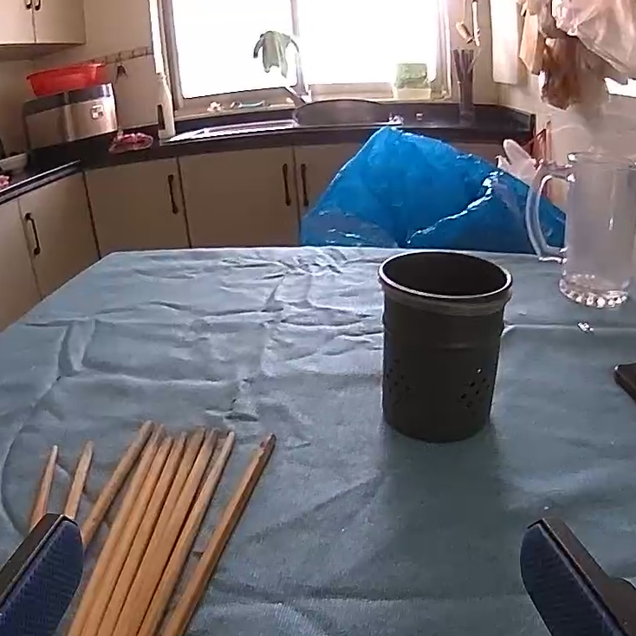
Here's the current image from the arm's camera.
> Teleop here, how wide is the dark holder located at [444, 356] so I can set the jaws?
about 2.8 inches
> Looking at this photo, what's the depth of the blue-clothed table located at [399, 633]?
about 8.3 inches
> How long is the dark holder located at [444, 356], as best you can tell?
about 5.0 inches
